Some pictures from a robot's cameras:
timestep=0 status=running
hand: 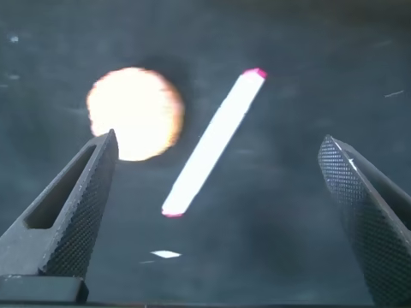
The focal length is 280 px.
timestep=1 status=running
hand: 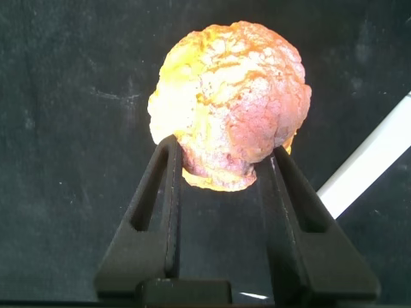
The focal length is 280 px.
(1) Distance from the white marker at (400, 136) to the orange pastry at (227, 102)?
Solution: 101 millimetres
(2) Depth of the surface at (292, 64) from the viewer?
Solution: 108 millimetres
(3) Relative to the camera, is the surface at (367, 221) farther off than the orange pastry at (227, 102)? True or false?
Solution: true
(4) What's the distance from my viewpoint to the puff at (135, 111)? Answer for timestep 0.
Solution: 233 millimetres
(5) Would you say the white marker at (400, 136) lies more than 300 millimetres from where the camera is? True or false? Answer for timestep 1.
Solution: false
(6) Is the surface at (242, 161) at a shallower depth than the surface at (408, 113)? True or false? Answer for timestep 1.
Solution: true
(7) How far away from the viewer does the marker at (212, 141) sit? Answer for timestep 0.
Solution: 254 millimetres
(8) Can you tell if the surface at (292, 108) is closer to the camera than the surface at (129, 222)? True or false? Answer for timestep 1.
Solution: false
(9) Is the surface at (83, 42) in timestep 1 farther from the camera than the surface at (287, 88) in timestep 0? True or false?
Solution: false
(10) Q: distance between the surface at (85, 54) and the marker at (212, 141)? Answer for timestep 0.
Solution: 149 millimetres
